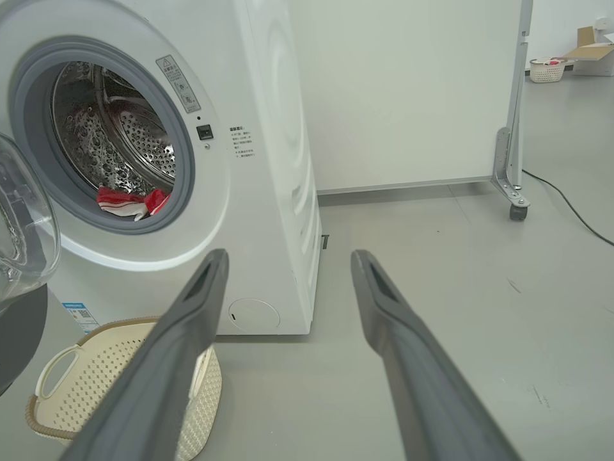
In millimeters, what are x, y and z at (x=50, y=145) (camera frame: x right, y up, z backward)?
(-450, 150, -505)

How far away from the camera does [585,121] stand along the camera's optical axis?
57.36 inches

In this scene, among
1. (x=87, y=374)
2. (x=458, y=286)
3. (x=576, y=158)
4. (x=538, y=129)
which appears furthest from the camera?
(x=538, y=129)

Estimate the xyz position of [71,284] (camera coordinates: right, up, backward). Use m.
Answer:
(-0.488, -0.113, -0.605)

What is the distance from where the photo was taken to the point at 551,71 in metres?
2.214

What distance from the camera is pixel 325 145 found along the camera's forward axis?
1000 mm

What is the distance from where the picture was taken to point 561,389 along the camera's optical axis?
510 millimetres

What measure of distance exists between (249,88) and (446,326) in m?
0.559

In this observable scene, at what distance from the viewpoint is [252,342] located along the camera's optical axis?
0.651 meters

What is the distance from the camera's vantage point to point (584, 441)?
1.452ft

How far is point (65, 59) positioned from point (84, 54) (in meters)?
0.036

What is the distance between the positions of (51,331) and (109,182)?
0.478m

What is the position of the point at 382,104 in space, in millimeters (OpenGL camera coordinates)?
(210, 356, -915)

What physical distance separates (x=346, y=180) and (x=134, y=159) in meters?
0.647

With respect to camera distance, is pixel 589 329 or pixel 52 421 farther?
pixel 589 329

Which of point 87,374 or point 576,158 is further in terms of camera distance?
point 576,158

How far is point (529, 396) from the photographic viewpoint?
50.6 centimetres

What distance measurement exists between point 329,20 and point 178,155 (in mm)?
608

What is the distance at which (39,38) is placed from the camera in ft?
1.231

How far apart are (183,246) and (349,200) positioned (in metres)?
0.716

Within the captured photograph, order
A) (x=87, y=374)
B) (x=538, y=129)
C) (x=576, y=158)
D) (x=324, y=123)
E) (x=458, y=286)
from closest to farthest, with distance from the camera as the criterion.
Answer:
(x=87, y=374), (x=458, y=286), (x=324, y=123), (x=576, y=158), (x=538, y=129)

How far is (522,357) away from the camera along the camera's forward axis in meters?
0.565

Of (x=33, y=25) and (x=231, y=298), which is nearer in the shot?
(x=33, y=25)
